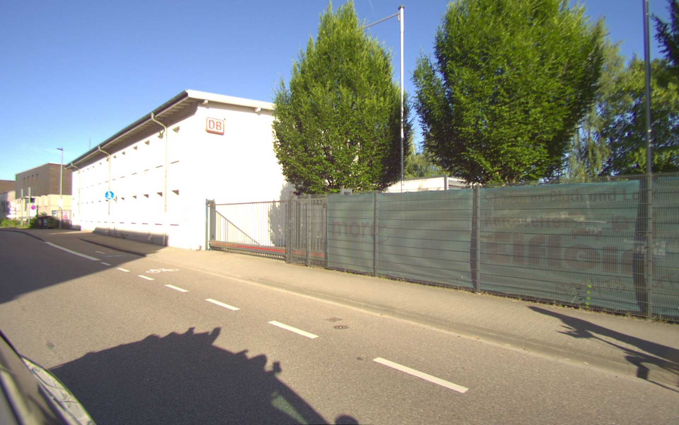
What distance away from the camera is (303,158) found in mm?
9935

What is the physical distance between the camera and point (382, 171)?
10.6 metres

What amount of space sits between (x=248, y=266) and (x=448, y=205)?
21.7ft

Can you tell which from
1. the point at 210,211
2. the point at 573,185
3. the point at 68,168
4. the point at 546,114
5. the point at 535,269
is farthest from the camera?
the point at 68,168

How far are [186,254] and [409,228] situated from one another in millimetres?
10317

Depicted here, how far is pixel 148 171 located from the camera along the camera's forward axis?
793 inches

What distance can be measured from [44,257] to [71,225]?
27.6 meters

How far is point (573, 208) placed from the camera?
583 centimetres

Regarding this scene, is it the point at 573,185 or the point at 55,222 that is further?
the point at 55,222

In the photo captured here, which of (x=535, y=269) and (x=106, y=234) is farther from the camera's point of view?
(x=106, y=234)

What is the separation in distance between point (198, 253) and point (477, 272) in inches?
460

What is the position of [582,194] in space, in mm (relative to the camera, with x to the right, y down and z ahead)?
(4010, -260, 5695)

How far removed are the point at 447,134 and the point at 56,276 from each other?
10.4 meters

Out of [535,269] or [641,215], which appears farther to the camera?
[535,269]

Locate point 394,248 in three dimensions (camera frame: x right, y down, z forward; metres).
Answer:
(1.41, 0.85, 8.29)

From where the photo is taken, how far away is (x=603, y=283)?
18.0ft

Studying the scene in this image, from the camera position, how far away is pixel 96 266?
446 inches

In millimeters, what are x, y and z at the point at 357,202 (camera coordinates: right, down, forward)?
(581, -220, 9037)

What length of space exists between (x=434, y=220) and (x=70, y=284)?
27.3 ft

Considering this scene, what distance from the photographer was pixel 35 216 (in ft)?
146

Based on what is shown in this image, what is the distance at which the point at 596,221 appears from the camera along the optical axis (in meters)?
5.57

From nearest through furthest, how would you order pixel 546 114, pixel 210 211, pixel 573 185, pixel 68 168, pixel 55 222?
pixel 573 185
pixel 546 114
pixel 210 211
pixel 68 168
pixel 55 222

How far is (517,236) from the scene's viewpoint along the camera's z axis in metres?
6.31
